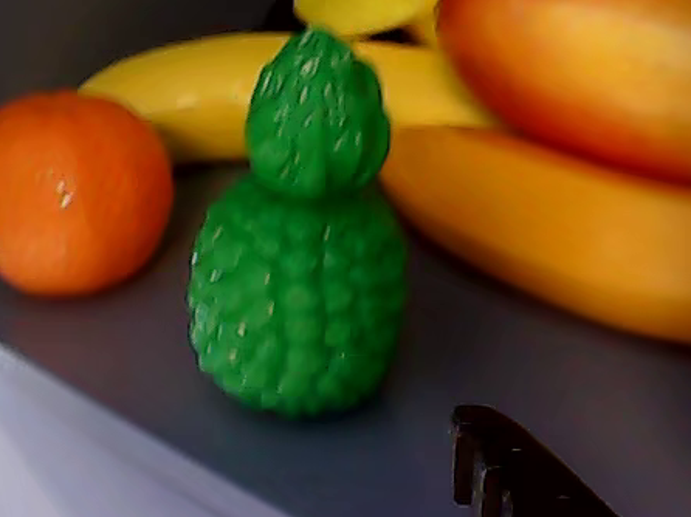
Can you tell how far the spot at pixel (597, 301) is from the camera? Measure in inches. 8.4 inches
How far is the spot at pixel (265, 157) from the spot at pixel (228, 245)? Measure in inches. 0.7 inches
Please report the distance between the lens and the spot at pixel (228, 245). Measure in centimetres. 18.5 centimetres
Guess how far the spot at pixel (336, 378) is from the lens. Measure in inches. 7.4 inches
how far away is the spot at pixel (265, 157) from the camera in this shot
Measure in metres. 0.178 metres
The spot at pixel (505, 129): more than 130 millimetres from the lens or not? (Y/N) Y
